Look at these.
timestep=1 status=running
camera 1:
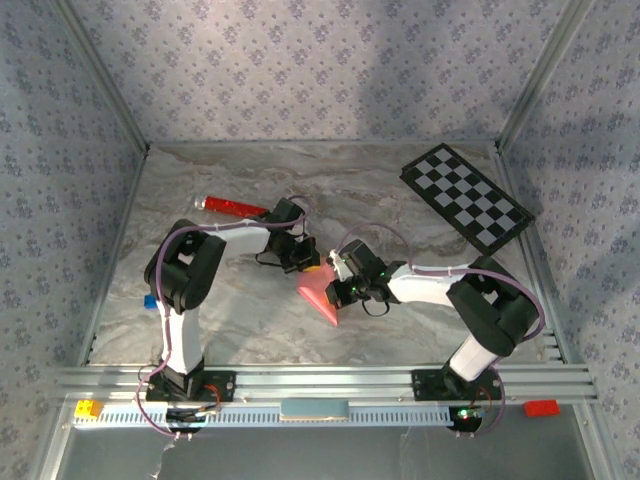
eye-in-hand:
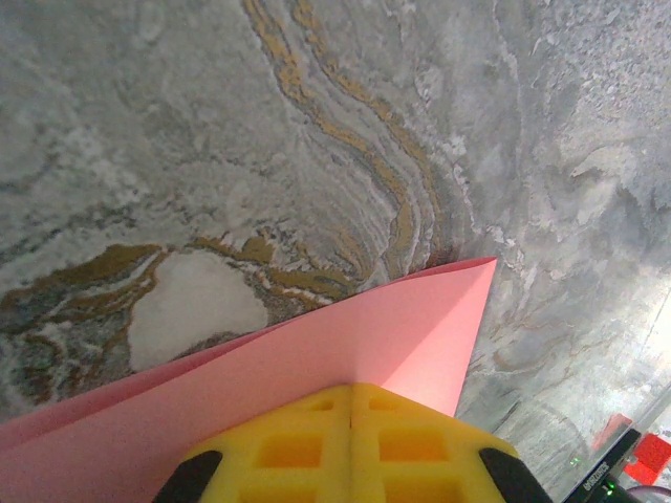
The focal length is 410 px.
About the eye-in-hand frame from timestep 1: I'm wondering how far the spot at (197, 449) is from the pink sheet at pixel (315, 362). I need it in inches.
1.0

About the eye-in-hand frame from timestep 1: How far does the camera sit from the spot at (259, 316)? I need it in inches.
2.7

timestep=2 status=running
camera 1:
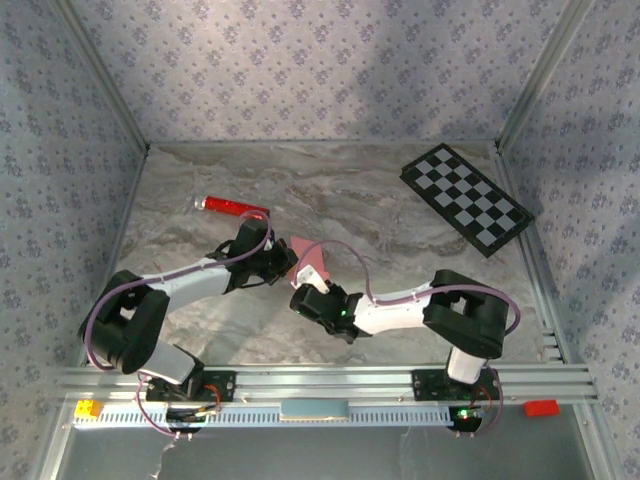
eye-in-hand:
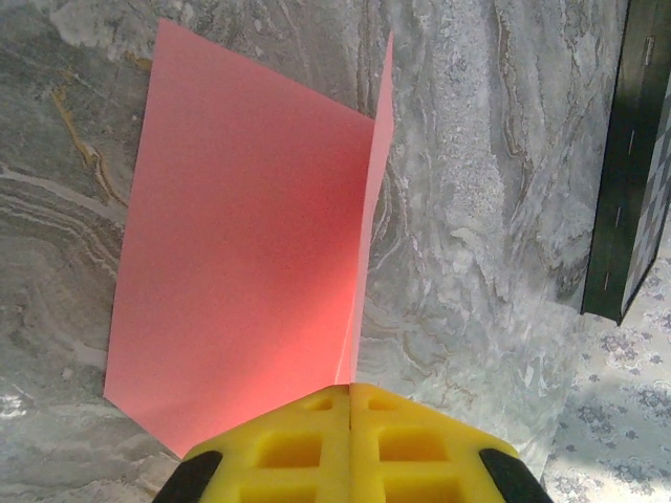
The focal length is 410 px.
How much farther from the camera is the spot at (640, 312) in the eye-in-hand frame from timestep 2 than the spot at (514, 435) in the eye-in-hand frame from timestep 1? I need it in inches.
16.9

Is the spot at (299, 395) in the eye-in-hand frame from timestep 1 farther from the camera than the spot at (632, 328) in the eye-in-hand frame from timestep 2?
Nope

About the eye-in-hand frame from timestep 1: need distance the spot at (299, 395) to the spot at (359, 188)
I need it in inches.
1.7

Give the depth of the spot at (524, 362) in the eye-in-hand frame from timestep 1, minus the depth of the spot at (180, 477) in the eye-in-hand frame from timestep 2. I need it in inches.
3.9

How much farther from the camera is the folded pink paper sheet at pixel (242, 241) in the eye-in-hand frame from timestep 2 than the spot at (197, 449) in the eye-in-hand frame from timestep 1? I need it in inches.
2.5

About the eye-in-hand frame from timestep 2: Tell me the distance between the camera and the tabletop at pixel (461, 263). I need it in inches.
9.7

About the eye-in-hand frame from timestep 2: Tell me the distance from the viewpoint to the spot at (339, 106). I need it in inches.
5.7

